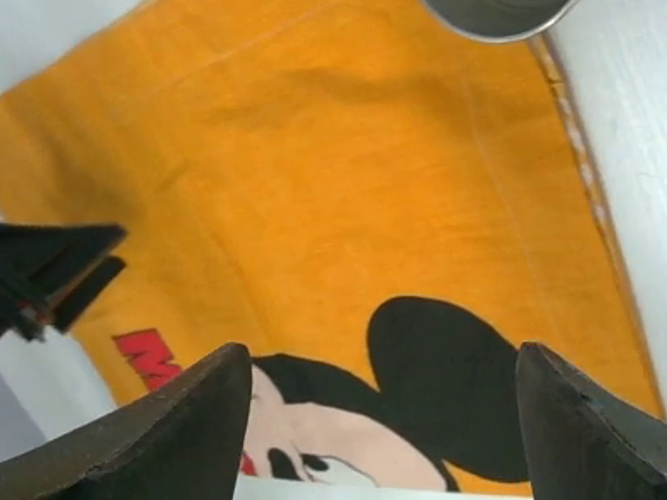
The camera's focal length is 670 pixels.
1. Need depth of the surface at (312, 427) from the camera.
It's about 22.5 in away.
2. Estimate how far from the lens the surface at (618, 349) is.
14.8 in from the camera.
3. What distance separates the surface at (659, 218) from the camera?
Its depth is about 13.0 in.
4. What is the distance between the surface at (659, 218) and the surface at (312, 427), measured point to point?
Looks like 13.7 in.
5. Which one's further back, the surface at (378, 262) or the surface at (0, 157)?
Farther: the surface at (0, 157)
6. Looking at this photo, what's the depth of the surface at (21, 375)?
Roughly 32.9 in from the viewpoint.
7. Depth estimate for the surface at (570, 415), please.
Maybe 4.0 in.
